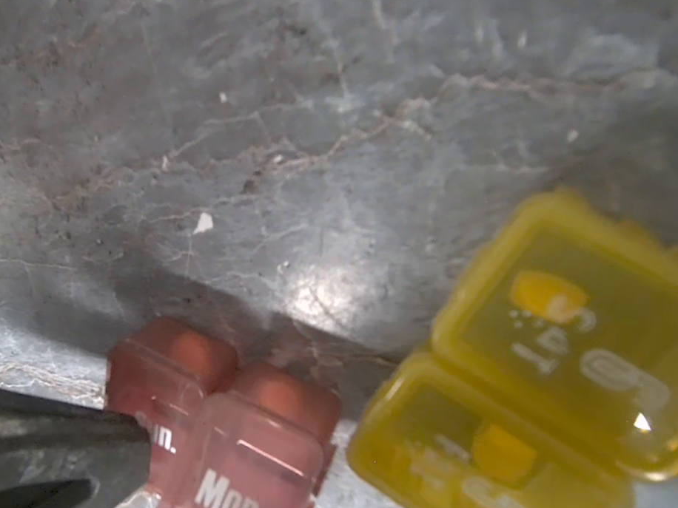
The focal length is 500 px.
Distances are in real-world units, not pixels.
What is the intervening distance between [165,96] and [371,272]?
62mm

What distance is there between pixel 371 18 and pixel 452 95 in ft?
0.068

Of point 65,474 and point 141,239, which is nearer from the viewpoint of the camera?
point 65,474

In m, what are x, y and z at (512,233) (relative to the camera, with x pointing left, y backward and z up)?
(-0.025, -0.087, 0.002)

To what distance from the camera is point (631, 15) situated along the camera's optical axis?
9.8 cm

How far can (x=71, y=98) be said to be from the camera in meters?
0.124

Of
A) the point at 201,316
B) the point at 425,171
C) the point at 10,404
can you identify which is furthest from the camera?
the point at 201,316

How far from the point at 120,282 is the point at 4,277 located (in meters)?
0.050

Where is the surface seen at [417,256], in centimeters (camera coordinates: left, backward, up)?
(-1.5, -11.5, -0.1)

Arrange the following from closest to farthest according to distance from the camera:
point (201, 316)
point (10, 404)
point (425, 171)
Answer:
point (10, 404) < point (425, 171) < point (201, 316)

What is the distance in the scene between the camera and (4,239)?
0.142 metres

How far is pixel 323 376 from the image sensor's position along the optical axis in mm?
127

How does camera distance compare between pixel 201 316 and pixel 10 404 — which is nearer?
pixel 10 404

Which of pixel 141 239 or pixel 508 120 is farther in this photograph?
pixel 141 239

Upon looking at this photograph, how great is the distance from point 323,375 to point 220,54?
0.075 metres

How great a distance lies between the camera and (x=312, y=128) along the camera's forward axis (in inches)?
4.44

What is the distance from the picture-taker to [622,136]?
0.102 metres

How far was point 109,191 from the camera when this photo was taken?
0.421ft

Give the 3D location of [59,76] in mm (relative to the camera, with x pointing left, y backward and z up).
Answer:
(73, -123, 44)

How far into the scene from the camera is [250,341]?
130 millimetres

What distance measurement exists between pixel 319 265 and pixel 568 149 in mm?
50

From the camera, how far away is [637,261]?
8.4 cm
